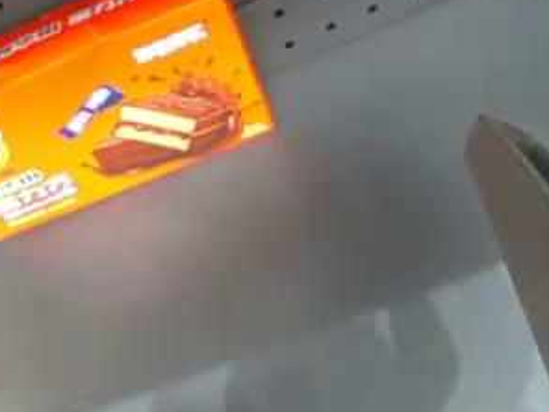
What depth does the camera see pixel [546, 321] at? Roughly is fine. around 11 centimeters
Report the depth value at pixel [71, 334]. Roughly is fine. around 30 centimeters
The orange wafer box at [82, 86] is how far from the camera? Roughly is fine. around 27 centimeters
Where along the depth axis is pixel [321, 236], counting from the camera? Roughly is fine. around 30 centimeters
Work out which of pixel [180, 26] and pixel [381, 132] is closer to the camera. pixel [180, 26]
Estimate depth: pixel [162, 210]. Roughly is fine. around 33 centimeters
